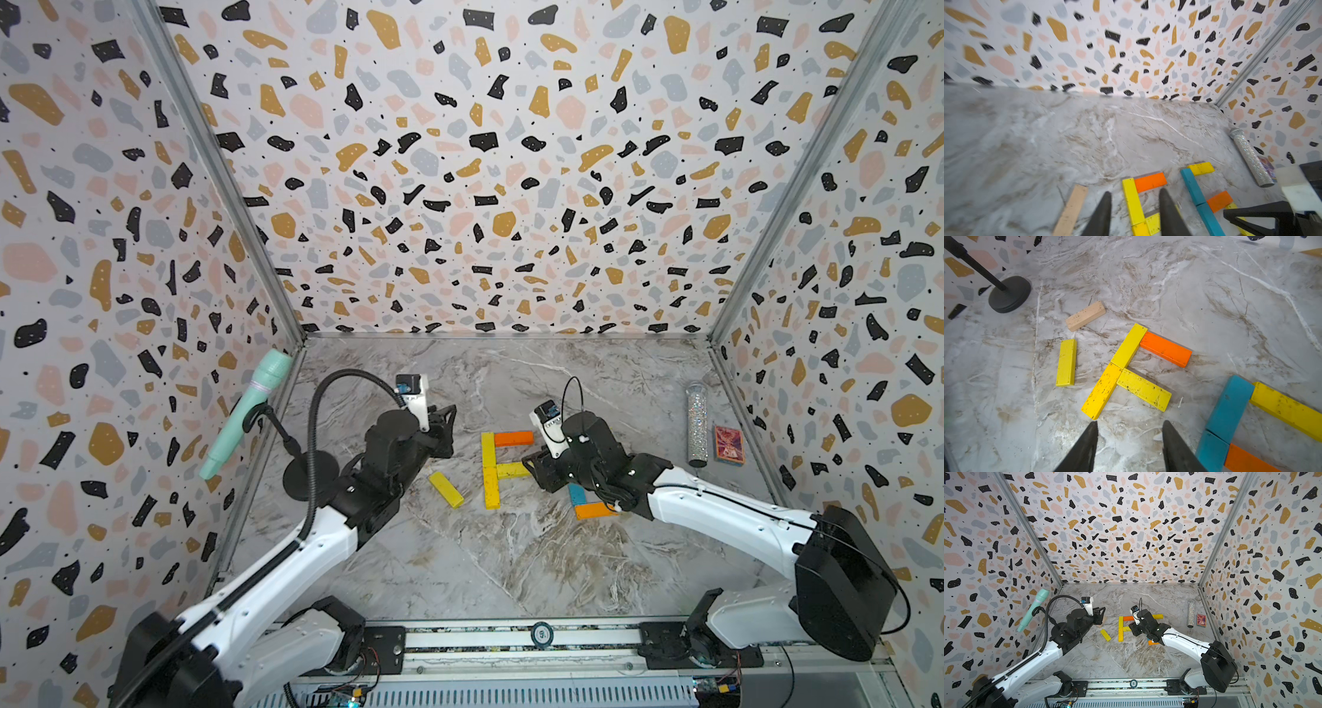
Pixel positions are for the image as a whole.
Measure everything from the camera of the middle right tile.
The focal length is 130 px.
1. Gripper-to-orange block seen at (1246, 460) alignment offset, please. (Unit: cm) Round it.
Move 15 cm to the right and 10 cm down.
2. State the lateral offset of the long yellow block seen at (1285, 409) with respect to the gripper tips. (Unit: cm) Round it.
Approximately 21 cm to the right.
3. Sideways and up-down adjustment to point the claw at the beige block seen at (1085, 315) in cm? Round it.
Roughly 10 cm to the left and 3 cm up.
4. What distance separates the long yellow block seen at (1285, 409) from the camera in cm? Round it.
Depth: 18 cm.
5. Report the distance the orange block seen at (1246, 460) lies ahead of the fingertips along the gripper's heading. (Unit: cm) Round it.
Estimated 3 cm.
